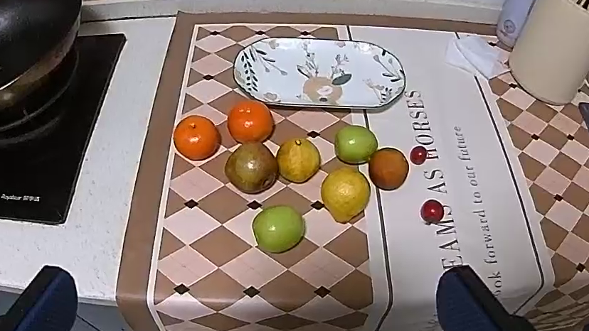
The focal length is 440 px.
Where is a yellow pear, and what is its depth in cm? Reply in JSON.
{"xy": [298, 160], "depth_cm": 56.8}
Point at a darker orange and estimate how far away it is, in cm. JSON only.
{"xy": [389, 167], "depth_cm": 55.8}
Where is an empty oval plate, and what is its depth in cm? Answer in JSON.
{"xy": [319, 73], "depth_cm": 72.0}
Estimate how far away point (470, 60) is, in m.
0.733
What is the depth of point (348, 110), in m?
0.677
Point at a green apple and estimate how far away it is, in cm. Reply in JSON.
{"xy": [356, 144], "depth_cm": 58.5}
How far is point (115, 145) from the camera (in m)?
0.642
